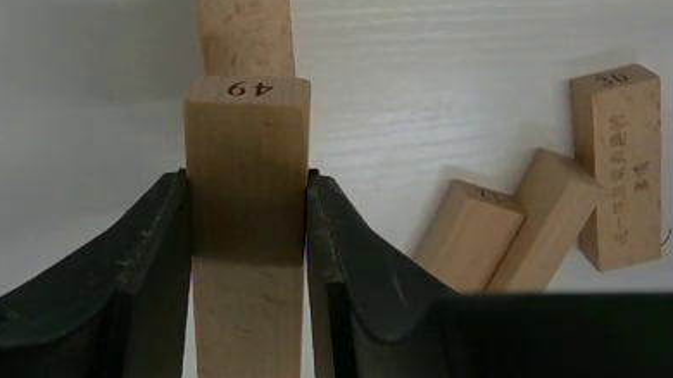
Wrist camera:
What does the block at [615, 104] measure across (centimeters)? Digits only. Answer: 2.6
